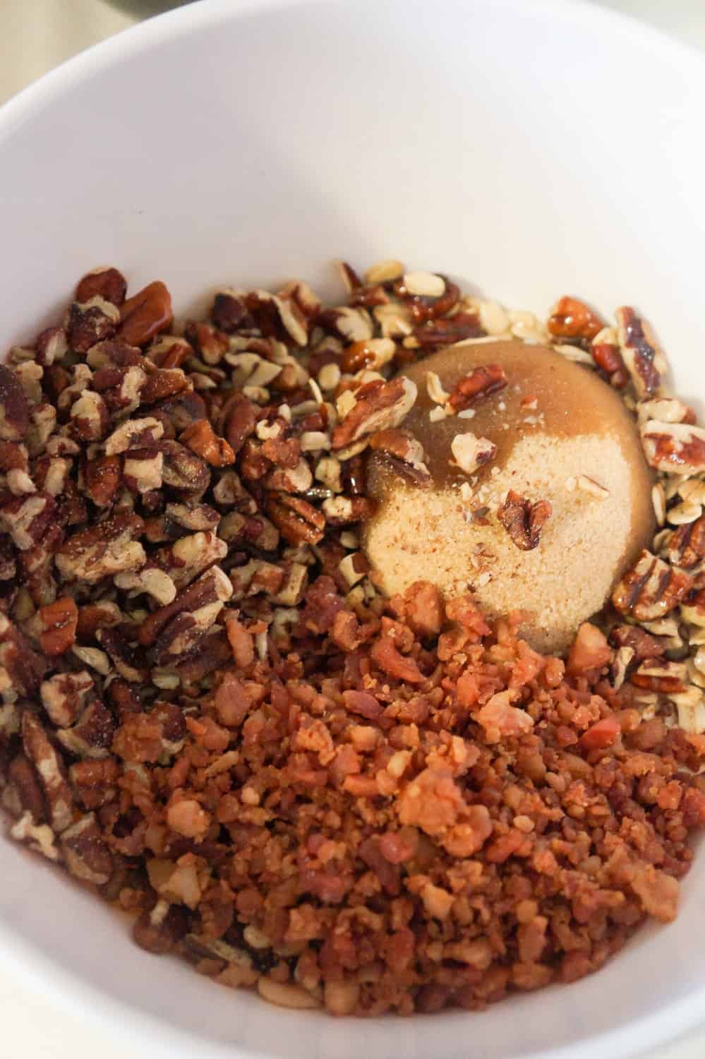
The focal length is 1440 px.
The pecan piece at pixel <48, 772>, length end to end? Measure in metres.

0.024 m or so.

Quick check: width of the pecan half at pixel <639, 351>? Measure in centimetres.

That'd be about 0.9 cm.

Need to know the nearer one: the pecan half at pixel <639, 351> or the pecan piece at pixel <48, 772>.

Looks like the pecan piece.

